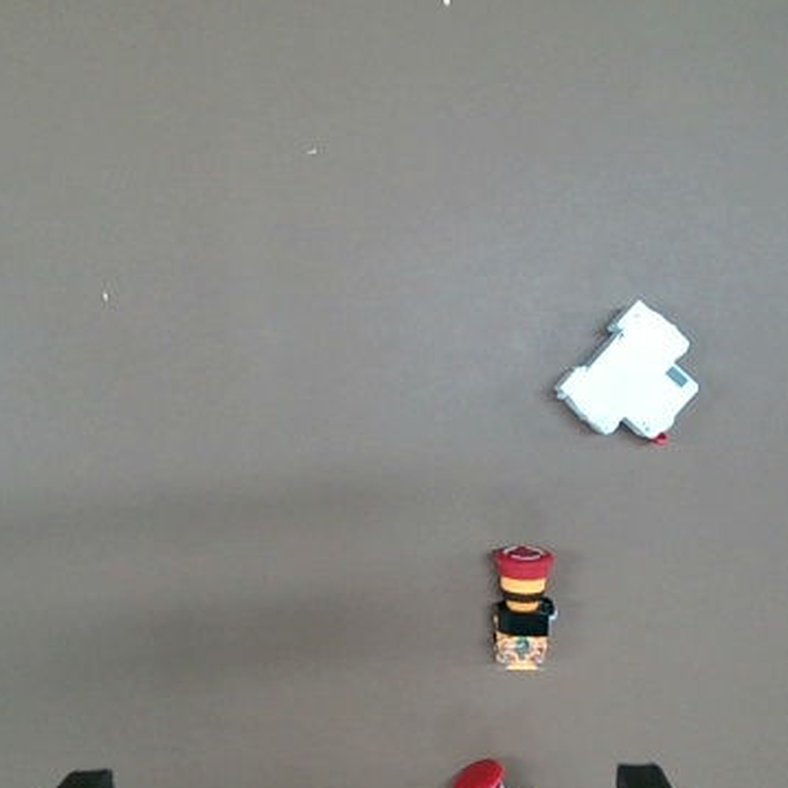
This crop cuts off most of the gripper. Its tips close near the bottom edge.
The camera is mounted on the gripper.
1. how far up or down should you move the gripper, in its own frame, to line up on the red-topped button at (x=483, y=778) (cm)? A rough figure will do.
Move the gripper 19 cm down.
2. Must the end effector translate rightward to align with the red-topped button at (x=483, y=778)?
Yes
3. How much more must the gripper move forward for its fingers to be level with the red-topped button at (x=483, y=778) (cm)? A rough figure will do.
The red-topped button at (x=483, y=778): 39 cm.
